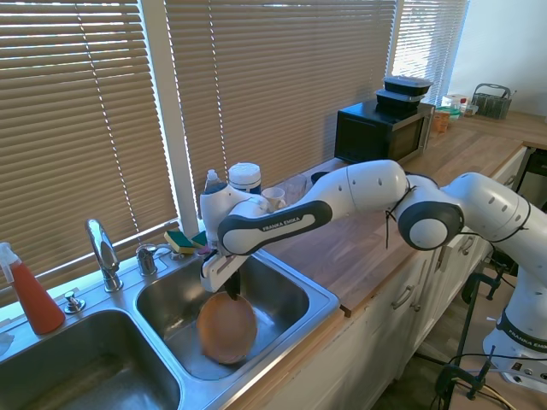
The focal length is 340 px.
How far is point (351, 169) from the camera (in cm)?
73.7
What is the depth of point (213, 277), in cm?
86.3
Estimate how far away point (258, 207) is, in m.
0.816
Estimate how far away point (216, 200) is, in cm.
82.1
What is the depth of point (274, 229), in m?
0.737
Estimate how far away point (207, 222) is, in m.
0.852
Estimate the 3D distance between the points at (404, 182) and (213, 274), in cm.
50.2
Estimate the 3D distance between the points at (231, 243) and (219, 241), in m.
0.126
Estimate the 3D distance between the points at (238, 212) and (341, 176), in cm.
24.6
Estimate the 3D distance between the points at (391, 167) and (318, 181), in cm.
15.6
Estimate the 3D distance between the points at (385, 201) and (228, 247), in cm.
35.3
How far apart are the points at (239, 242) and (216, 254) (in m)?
0.163
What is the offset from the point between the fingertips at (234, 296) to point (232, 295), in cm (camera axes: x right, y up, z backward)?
-0.6, 0.6, 1.3
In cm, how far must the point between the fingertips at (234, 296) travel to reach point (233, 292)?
3.6
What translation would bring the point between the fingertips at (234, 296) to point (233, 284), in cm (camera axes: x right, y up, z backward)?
0.2, 4.6, 3.6
